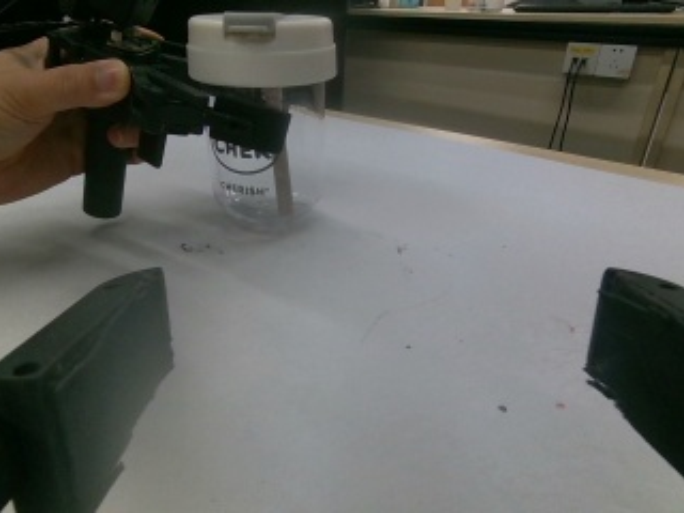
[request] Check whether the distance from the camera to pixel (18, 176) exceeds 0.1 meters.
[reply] Yes
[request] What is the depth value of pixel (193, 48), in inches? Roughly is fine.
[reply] I'd estimate 9 inches.
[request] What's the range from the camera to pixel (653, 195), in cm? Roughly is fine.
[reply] Its depth is about 36 centimeters.
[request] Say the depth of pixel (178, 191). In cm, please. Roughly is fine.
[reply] It's about 37 centimeters away.
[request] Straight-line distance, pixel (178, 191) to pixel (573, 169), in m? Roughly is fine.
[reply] It's about 0.33 meters.
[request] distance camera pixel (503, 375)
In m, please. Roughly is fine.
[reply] The camera is 0.19 meters from pixel (503, 375).
